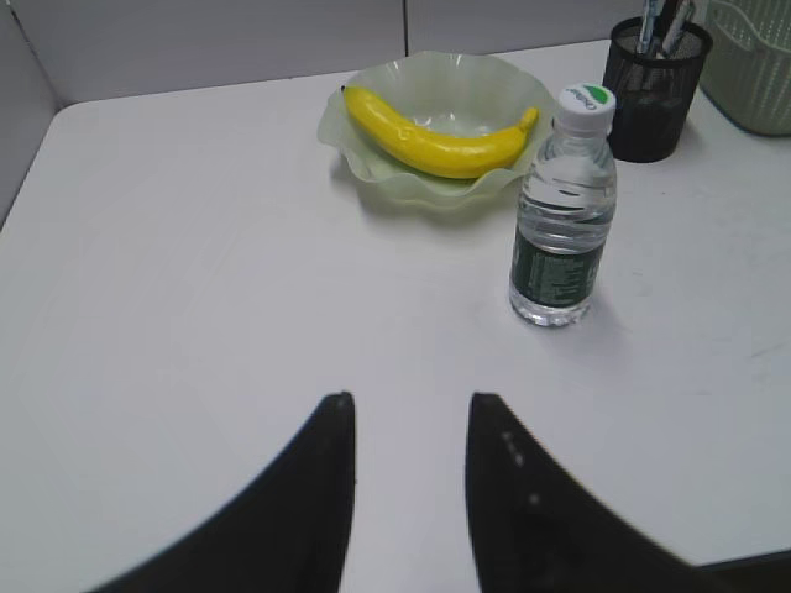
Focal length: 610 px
- Can I get the width of the bottle?
[A] 5.7cm
[B] 10.3cm
- [A] 5.7cm
- Work out how far the pen holder is from the camera's viewpoint.
[A] 25.8cm
[B] 51.5cm
- [B] 51.5cm
- Tell me how far it is between the bottle seen at [566, 197] and the pen holder seen at [651, 89].
[A] 22.2cm
[B] 12.7cm
- [A] 22.2cm
